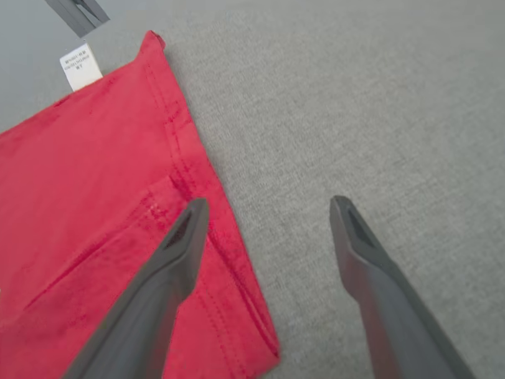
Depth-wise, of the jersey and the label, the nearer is the jersey.
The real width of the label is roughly 1.1 inches.
